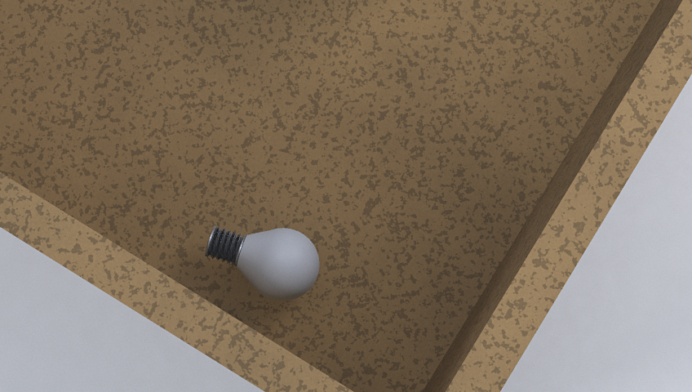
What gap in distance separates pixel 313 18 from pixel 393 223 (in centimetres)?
8.0

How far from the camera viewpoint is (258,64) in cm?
62.6

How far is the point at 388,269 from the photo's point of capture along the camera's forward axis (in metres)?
0.619

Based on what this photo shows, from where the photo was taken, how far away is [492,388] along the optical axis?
1.634ft

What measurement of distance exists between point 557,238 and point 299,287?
124 millimetres

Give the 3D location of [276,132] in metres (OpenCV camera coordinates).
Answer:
(-0.025, -0.023, 0.624)

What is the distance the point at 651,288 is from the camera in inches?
24.47

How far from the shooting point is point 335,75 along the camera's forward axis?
24.64 inches

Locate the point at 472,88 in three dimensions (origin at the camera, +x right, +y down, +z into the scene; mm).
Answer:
(46, -39, 626)

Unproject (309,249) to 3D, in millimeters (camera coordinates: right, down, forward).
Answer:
(-13, 19, 599)

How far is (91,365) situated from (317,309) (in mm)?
83

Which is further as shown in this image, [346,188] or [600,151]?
[346,188]

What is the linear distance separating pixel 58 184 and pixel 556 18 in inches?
7.48

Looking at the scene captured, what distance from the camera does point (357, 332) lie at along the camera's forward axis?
616mm

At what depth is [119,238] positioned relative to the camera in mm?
619

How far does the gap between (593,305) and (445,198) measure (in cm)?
6.5

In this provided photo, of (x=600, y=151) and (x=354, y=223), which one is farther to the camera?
(x=354, y=223)

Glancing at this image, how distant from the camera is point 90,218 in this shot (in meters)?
0.620

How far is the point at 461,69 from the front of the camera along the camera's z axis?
626 mm
